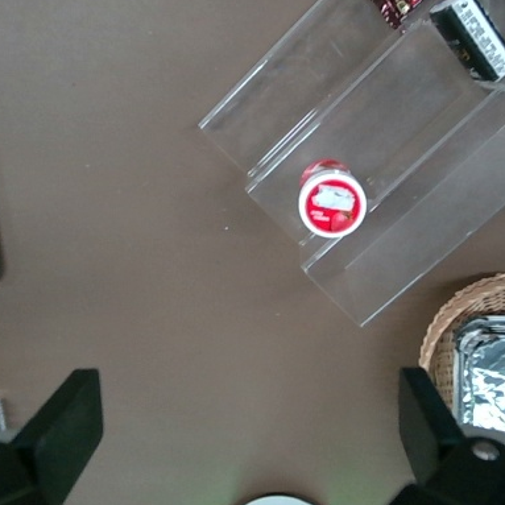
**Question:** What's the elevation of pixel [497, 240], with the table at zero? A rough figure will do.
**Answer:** 0 millimeters

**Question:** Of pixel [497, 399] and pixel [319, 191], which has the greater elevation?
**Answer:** pixel [319, 191]

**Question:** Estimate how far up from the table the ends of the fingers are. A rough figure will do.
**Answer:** 433 millimeters

